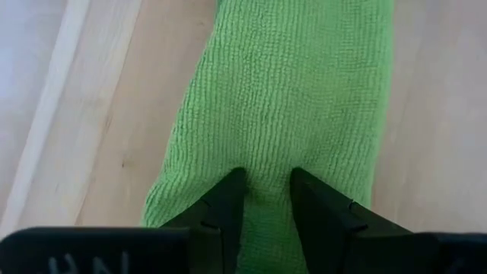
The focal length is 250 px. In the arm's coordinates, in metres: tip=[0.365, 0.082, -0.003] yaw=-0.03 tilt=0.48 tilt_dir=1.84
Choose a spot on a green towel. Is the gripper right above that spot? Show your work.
Green towel: pixel (283, 109)
Going straight down, the gripper lands at: (268, 182)
Gap right in the image ≈ 0.007 m
Gap up in the image ≈ 0.030 m
Image right, in the arm's axes = (cos(yaw), sin(yaw)) = (cos(-0.03), sin(-0.03)) = (1.000, -0.030)
Image up, in the arm's axes = (-sin(yaw), cos(yaw)) = (0.030, 1.000)
Move = gap right × image right + gap up × image up = 0.007 × (1.000, -0.030) + 0.030 × (0.030, 1.000) = (0.008, 0.030) m
Goal = tip + move = (0.365, 0.082) + (0.008, 0.030) = (0.373, 0.112) m
Length of the move = √(0.008² + 0.030²) = 0.031 m
Lined up (within 0.02 m)? 0.031 ≥ 0.02, so no
